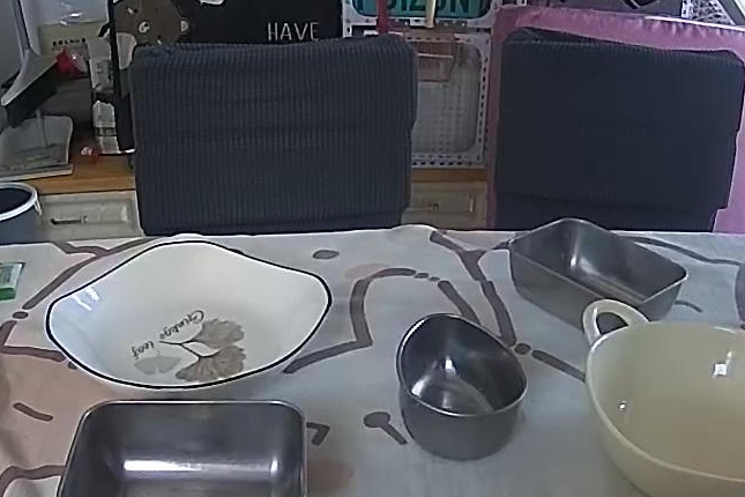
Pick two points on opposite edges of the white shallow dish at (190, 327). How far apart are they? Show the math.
True size: about 22.7 cm
Edge pixels: (56, 345), (322, 281)
Size in pixels = sqrt((322 - 56)^2 + (345 - 281)^2) = 274 px
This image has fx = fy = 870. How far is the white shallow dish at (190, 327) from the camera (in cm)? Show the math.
Distance = focal length * true size / size in pixels = 870 * 22.7 / 274 = 72.1 cm
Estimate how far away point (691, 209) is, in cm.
123.7
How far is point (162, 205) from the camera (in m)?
1.170
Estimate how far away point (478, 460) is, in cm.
54.3
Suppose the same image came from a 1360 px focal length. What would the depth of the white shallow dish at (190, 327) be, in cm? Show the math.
Distance = focal length * true size / size in pixels = 1360 * 22.7 / 274 = 112.7 cm
